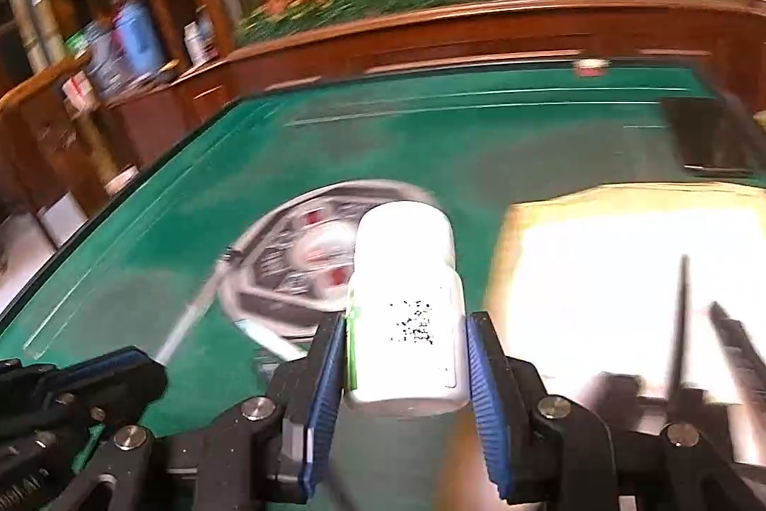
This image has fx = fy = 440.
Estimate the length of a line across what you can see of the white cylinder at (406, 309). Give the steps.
Real size: about 3.2 cm
Endpoints: (346, 309), (464, 309)
Size in pixels = 464 - 346 = 118 px
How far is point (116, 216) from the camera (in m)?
0.518
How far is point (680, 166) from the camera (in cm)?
34.4
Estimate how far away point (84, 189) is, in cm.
102.3
